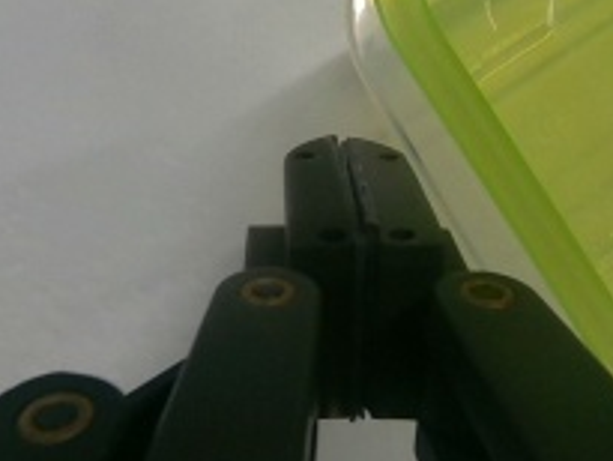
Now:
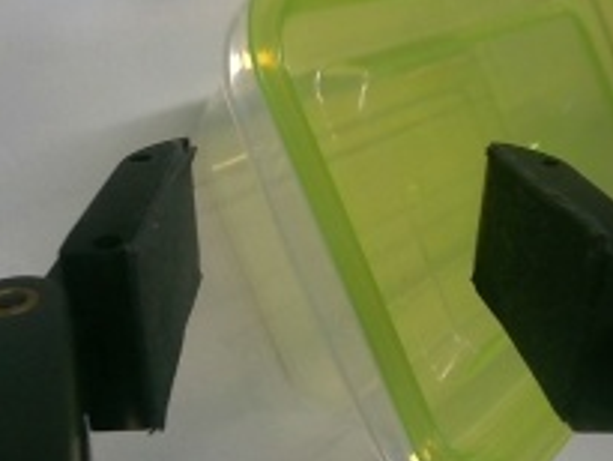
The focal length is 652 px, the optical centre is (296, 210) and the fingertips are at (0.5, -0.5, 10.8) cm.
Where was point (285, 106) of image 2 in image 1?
[425, 48]
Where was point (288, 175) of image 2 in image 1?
[439, 132]
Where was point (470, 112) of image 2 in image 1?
out of view
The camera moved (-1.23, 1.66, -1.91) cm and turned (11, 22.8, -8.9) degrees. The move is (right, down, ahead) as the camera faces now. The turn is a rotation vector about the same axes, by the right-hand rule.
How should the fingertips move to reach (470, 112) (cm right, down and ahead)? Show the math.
Match in image 1: out of view, so can't triangulate
Estimated depth ~ 20.9 cm
Right of the camera = (x - centre x) * depth / focal length = (470 - 296) * 20.9 / 652 = 5.6 cm
Down from the camera = (y - centre y) * depth / focal length = (112 - 210) * 20.9 / 652 = -3.1 cm
From the fingertips = (right, down, depth) - fingertips = (5.6, -3.1, 20.9) - (0.5, -0.5, 10.8) = (5.1, -2.6, 10.1) cm
Between the fingers? no
